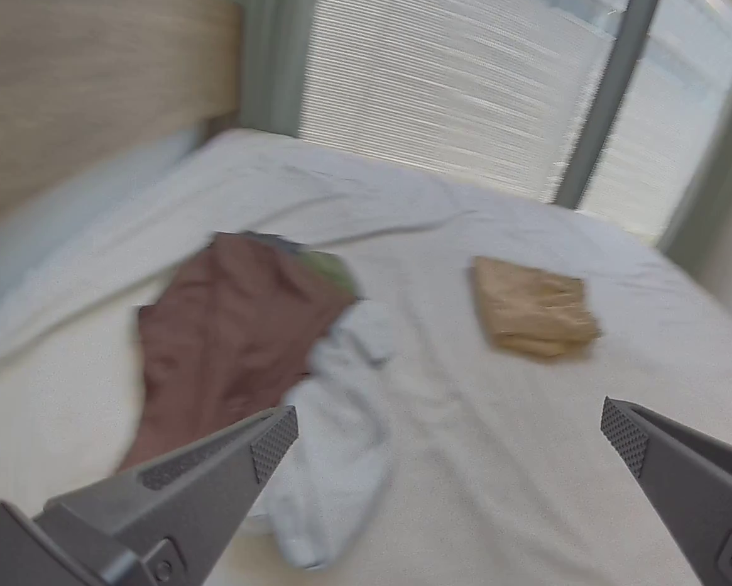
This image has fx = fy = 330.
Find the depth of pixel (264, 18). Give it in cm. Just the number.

92.9

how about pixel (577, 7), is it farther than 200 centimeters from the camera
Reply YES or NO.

NO

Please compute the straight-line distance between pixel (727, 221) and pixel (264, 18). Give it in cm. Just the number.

257.9

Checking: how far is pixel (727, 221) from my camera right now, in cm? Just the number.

111.8

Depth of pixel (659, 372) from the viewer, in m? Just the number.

0.485

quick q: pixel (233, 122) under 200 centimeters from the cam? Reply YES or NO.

YES

